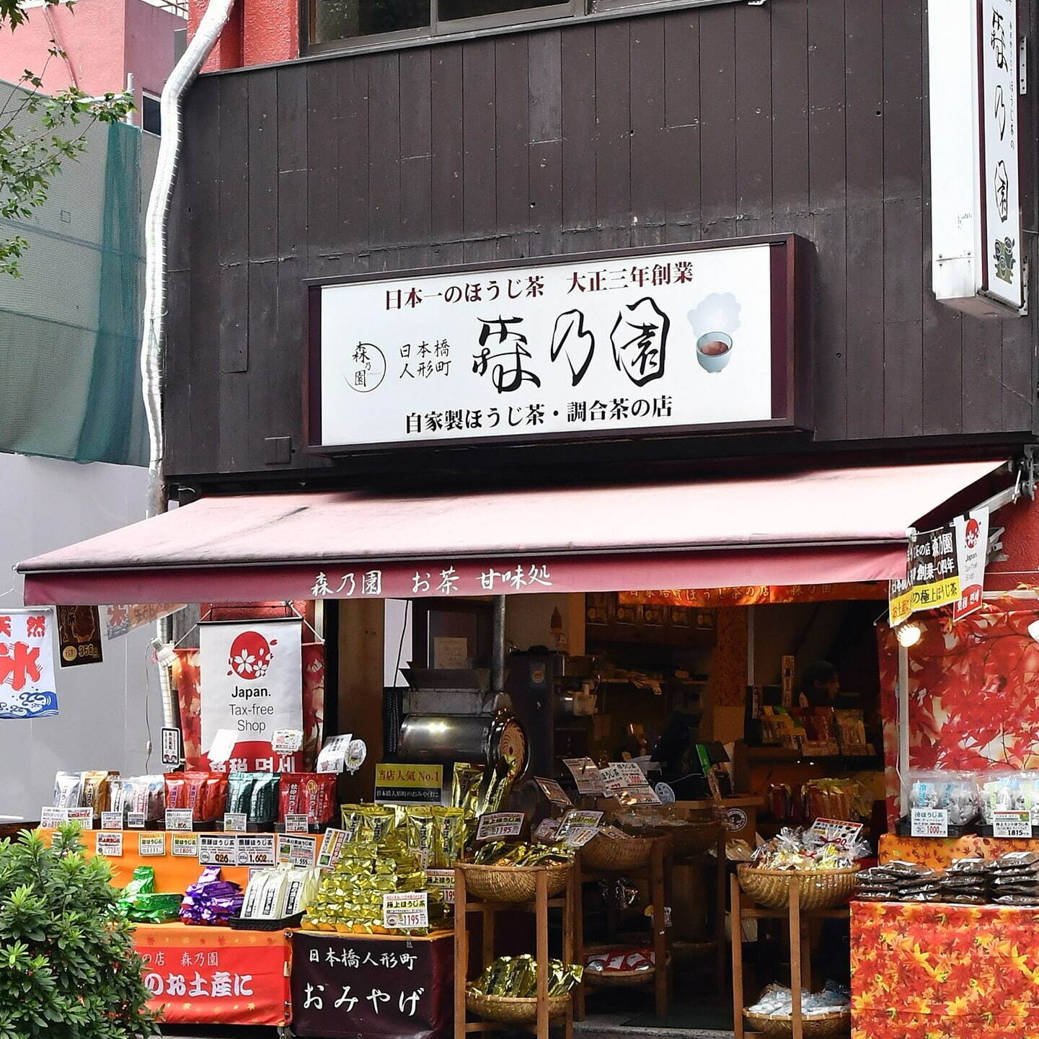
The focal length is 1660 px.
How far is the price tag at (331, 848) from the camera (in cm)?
935.2
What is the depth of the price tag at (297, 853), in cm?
944.5
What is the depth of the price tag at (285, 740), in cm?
1003.9
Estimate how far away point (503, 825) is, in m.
9.281
